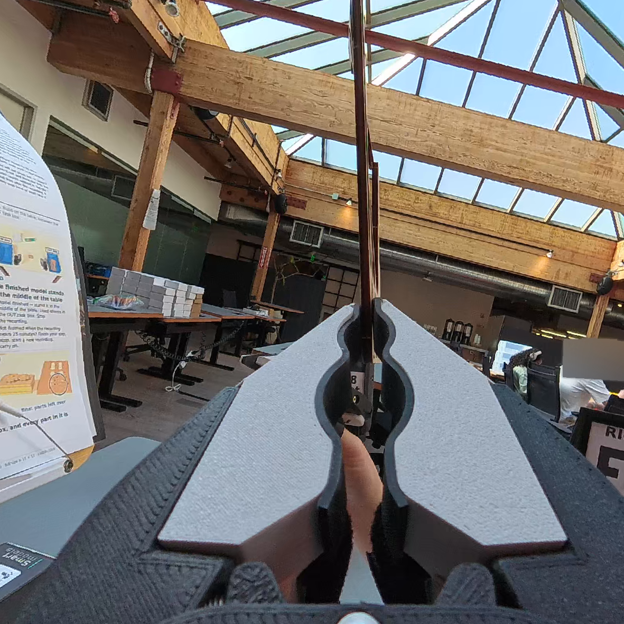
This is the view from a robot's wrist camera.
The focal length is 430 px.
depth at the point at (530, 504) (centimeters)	6.3
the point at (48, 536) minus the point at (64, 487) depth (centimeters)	-11.7
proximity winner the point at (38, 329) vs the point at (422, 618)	point at (422, 618)
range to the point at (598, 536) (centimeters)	5.6
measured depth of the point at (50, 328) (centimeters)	47.0
